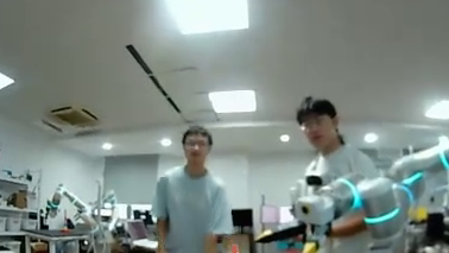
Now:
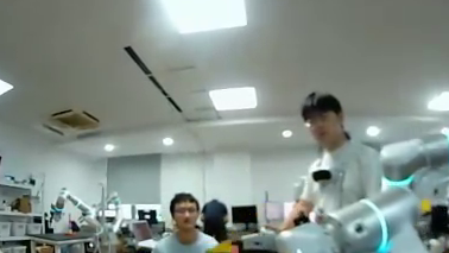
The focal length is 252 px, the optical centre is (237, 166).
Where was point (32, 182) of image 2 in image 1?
[29, 178]
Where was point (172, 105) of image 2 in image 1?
[172, 105]
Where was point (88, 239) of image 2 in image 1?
[83, 236]
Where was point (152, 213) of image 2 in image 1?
[148, 213]
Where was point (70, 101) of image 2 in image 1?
[70, 98]
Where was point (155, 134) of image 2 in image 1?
[153, 135]
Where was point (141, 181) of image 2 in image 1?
[138, 181]
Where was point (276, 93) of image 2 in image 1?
[275, 97]
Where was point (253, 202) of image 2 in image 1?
[249, 205]
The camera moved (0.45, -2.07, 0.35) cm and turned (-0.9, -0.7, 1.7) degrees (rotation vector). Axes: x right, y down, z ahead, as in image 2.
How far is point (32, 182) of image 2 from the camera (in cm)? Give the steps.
In image 1: (29, 178)
Lens distortion: too large to triangulate
Estimated depth: about 355.1 cm
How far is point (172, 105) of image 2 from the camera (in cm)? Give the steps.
In image 1: (172, 105)
Lens distortion: small
Corrected for the turn = (172, 105) rotated by (0.9, 0.7, -1.7) degrees = (173, 103)
Shift in y = 103 - 105 = -2 px, too small to triangulate
Estimated depth: about 348.5 cm
